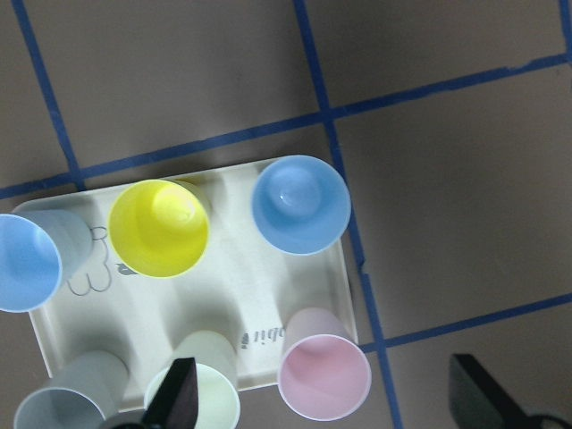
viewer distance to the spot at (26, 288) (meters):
0.313
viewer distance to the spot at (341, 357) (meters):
0.343
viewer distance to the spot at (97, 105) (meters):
0.345
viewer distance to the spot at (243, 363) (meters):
0.385
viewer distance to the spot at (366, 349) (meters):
0.387
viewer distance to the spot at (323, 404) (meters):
0.324
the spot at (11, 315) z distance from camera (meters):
0.370
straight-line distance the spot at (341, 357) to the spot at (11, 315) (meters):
0.296
